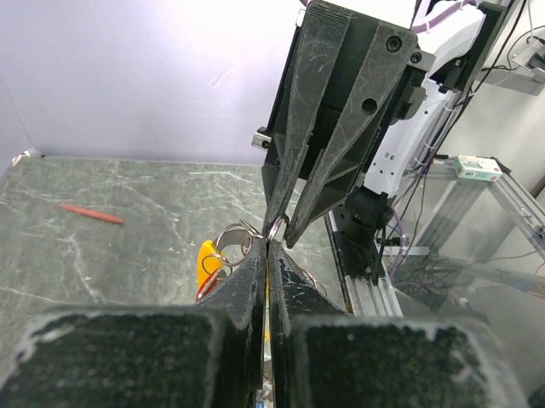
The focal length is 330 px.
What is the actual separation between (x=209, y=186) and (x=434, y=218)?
0.739 m

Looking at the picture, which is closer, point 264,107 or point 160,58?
point 160,58

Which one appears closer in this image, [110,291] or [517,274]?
[110,291]

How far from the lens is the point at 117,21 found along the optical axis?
65.1cm

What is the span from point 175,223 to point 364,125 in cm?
57.9

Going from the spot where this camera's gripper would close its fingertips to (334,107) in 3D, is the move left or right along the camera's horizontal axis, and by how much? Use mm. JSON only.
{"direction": "right", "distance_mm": 31}

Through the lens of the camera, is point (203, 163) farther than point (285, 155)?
Yes

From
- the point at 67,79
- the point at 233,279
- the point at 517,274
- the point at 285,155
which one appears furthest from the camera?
the point at 517,274

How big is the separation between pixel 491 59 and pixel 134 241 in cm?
87.2

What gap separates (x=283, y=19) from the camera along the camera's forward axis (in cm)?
67.1

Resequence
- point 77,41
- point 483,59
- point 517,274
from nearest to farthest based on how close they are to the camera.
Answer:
1. point 483,59
2. point 77,41
3. point 517,274

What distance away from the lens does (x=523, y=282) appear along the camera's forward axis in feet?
2.697

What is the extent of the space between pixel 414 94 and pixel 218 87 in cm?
55.0

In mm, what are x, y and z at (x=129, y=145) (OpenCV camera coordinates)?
(-362, -154, 847)

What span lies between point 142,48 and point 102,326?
0.782 metres

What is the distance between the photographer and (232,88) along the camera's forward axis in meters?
0.763

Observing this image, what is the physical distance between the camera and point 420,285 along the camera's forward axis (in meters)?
1.039

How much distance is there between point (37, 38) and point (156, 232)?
45.7cm

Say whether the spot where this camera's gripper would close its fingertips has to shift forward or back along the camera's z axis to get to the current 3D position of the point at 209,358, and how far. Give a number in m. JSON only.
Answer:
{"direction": "back", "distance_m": 0.113}

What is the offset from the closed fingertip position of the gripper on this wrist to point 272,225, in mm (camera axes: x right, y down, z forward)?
(-1, -9, 10)

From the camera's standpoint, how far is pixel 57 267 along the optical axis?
23.03 inches

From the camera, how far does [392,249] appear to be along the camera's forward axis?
714 mm

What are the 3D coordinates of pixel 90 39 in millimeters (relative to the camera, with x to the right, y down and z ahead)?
(-368, -339, 669)

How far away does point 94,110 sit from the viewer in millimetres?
774

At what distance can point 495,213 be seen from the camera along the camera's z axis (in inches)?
36.88

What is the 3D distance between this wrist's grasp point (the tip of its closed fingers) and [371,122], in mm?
94

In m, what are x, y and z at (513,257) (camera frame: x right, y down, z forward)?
(0.633, 0.136, 0.862)
